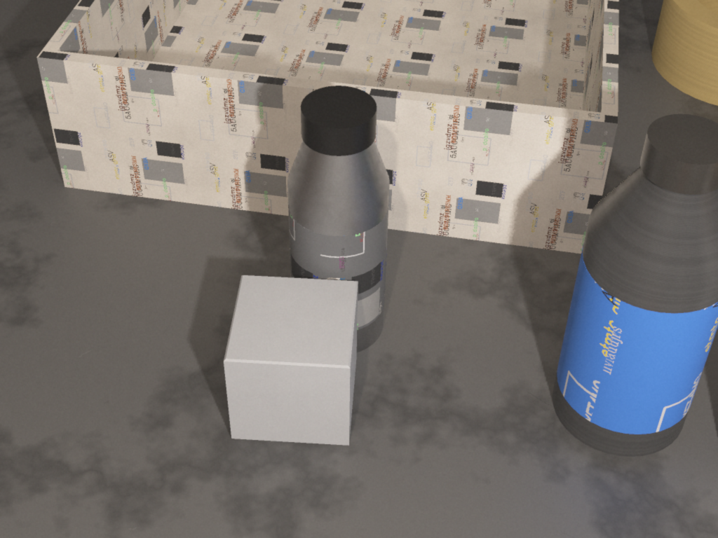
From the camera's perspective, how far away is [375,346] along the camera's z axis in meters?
0.49

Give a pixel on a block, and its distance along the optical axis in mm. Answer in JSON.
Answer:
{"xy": [292, 360], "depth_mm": 420}

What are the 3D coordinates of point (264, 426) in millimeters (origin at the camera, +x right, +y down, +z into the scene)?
(-39, 65, 446)

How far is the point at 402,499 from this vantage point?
432mm

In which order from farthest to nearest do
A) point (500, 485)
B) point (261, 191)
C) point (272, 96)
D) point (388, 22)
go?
point (388, 22) > point (261, 191) > point (272, 96) > point (500, 485)

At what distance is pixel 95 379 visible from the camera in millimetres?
477

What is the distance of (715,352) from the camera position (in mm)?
494

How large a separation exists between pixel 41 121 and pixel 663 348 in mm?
385

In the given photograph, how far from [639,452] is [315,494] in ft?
0.45

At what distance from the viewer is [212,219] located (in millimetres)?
558

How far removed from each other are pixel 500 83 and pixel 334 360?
291 mm

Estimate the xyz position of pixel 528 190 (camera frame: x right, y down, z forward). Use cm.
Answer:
(8.2, -3.8, 52.2)

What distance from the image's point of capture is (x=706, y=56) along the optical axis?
629mm

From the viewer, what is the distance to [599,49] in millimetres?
563

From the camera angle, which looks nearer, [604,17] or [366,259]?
[366,259]

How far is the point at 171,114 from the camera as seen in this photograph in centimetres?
53.1

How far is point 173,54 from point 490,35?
7.96 inches

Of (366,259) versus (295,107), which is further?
(295,107)
